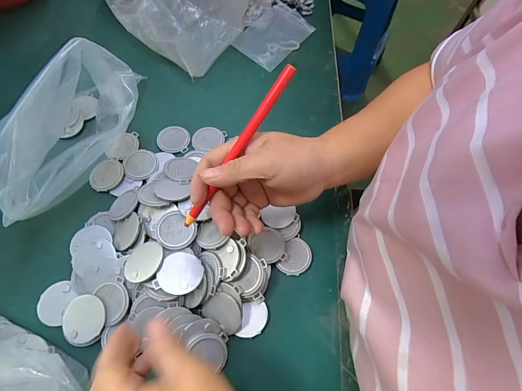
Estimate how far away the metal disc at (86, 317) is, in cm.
27.7
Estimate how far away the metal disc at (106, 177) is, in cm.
35.2
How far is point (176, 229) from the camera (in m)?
0.302
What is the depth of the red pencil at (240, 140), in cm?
25.4
